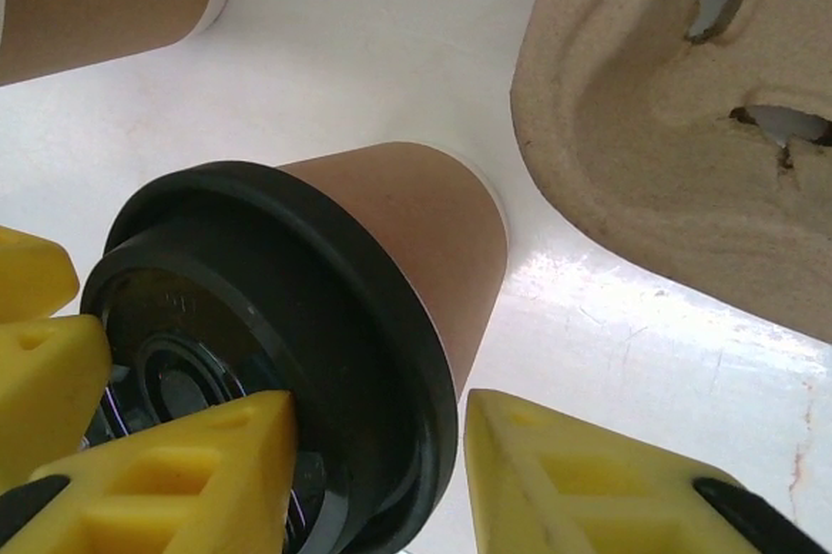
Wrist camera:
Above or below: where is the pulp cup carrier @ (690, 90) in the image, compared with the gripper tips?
In the image, the pulp cup carrier @ (690, 90) is above the gripper tips.
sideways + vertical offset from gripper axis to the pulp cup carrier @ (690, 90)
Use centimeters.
The gripper should go 7cm to the right and 4cm up.
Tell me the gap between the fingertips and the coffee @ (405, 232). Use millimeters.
It's 36mm.
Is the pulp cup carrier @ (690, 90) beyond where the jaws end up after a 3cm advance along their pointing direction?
yes
